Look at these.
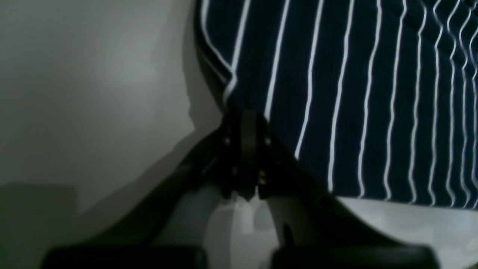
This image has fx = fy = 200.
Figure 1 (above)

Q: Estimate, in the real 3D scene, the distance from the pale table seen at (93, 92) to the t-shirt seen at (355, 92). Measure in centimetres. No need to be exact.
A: 17
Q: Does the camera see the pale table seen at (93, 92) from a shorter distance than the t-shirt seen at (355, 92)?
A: yes
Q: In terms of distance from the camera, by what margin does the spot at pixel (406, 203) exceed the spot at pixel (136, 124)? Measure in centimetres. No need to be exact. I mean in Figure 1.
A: 9
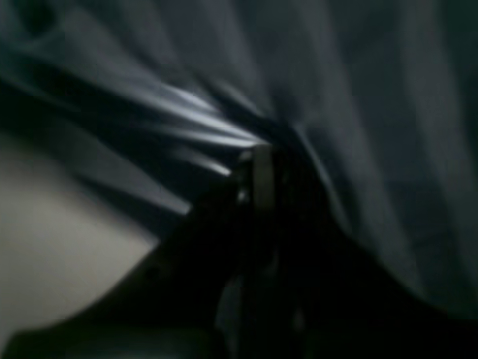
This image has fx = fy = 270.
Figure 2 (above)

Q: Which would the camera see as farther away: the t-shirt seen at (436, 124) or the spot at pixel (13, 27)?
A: spot at pixel (13, 27)
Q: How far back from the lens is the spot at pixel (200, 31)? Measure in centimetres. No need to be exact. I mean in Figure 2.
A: 12
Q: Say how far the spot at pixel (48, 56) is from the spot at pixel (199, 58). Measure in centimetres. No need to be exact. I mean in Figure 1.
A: 7
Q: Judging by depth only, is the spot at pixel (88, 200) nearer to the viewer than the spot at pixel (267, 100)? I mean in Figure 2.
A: no
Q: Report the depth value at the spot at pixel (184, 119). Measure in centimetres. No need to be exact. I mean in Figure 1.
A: 11
